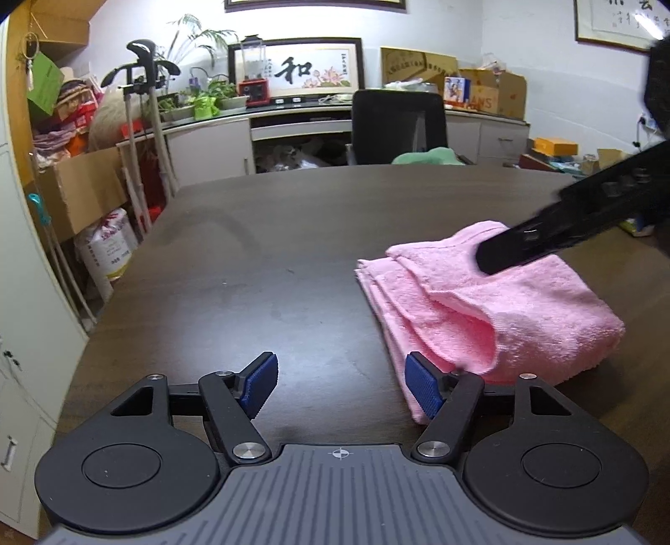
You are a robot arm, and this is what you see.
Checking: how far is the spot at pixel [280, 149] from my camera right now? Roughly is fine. Roughly 157 cm
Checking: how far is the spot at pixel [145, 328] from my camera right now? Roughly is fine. Roughly 23 cm
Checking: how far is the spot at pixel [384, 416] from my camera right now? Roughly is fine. Roughly 17 cm
